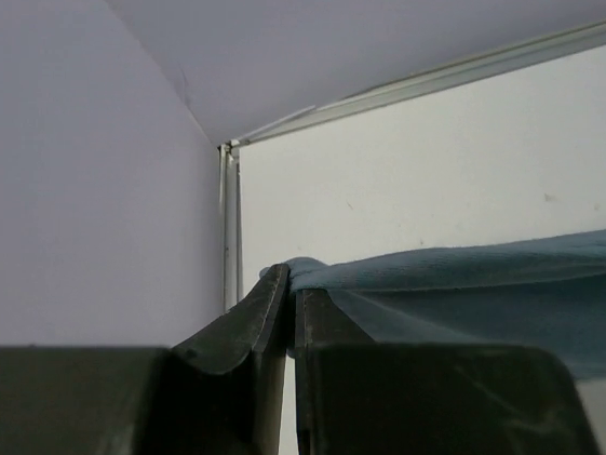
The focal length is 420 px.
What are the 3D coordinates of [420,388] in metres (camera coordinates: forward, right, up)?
(0.032, 0.009, -0.012)

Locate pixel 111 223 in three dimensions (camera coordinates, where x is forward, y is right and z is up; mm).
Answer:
(500, -225, 5)

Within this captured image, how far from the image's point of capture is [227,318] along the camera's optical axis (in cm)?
9.5

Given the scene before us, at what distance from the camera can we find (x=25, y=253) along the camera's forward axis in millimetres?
375

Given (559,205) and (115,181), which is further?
(559,205)

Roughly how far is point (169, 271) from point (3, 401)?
1.939ft

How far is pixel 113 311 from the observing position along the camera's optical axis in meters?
0.470

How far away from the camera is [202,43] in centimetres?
65.7

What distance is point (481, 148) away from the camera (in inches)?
25.94

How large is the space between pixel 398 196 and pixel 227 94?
35.2 centimetres

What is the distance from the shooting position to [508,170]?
0.628 m

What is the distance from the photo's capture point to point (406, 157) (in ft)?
2.280

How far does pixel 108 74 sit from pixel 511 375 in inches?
24.81

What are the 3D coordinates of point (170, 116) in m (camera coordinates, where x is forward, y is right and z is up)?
(0.703, -0.221, 0.185)

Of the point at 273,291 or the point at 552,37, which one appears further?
the point at 552,37

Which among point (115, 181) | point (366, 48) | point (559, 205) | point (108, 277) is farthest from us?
point (366, 48)

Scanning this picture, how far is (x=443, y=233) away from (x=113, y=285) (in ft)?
1.460

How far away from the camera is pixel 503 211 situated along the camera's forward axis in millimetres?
602

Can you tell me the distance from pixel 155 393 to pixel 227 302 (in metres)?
0.680

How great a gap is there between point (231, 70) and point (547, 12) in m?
0.527

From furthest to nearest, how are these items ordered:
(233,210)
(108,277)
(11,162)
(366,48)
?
(233,210) → (366,48) → (108,277) → (11,162)

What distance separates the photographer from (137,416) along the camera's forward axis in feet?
0.103

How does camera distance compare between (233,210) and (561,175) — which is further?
(233,210)
